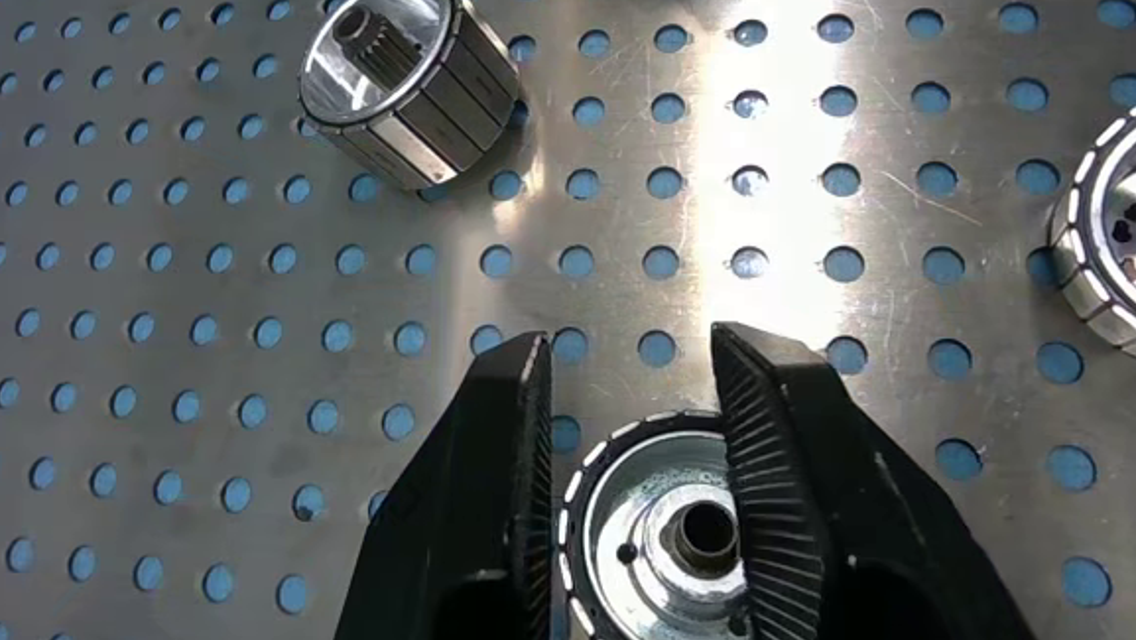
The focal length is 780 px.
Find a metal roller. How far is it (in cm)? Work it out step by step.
Location: (406, 79)
Edges: (337, 9), (481, 154)
Span in the image = √((481 - 337)² + (154 - 9)²) = 204 px
Actual span ≈ 3.7 cm
Distance = focal length · actual span / span in the image = 780 · 3.7 / 204 = 14.1 cm
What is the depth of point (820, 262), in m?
0.13
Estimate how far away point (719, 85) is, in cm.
14.8
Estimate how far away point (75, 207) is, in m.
0.18
